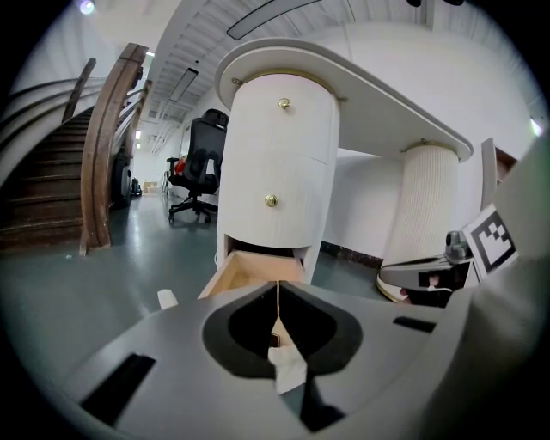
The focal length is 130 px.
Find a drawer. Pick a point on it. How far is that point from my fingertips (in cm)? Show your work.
Where the fingertips would meet: at (284, 279), depth ≈ 11.0 cm
Drawer: at (253, 174), depth ≈ 27.8 cm
Ahead = object depth − fingertip depth = 27.8 − 11.0 = 16.8 cm
Right of the fingertips ≈ -5.9 cm
Down from the fingertips ≈ -15.5 cm
Straight-line distance = √(ahead² + right² + down²) = √(16.8² + (-5.9)² + (-15.5)²) = 23.6 cm
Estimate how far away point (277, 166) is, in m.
0.27
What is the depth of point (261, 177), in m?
0.27
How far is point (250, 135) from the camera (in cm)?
26.6
